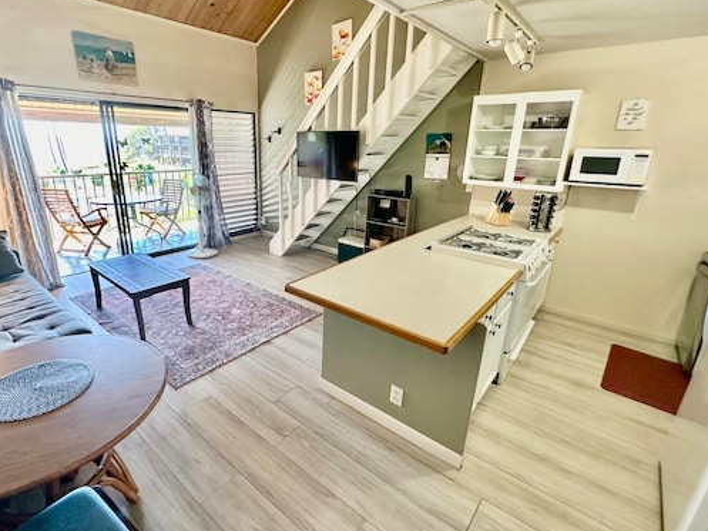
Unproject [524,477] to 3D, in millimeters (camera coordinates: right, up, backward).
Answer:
(809, -1025, -1844)

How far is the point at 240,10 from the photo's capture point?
4.40 metres

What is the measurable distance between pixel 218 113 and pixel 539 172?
13.7 feet

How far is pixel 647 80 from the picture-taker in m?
2.79

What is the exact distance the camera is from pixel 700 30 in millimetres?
2493

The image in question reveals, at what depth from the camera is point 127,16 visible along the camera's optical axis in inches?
144

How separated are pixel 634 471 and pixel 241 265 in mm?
3914

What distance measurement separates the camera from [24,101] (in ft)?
11.2

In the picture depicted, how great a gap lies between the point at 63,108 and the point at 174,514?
473cm

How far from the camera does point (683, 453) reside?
5.38 ft

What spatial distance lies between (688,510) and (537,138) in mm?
2640

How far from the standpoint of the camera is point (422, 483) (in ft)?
5.75

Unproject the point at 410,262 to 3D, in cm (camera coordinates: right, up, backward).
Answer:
(32, 2, -214)

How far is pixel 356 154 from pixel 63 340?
10.1 ft

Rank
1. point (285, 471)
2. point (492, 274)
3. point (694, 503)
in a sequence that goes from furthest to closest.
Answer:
1. point (492, 274)
2. point (285, 471)
3. point (694, 503)

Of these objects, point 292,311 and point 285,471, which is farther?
point 292,311

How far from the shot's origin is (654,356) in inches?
117

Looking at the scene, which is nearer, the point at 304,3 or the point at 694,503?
the point at 694,503

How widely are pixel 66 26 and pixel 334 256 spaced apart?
3.91m

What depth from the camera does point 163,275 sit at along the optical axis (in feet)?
9.31

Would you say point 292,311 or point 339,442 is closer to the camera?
point 339,442

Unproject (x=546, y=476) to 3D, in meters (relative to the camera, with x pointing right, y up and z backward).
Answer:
(0.92, -1.02, -1.86)

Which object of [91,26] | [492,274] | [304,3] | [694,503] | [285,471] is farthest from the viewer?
[304,3]
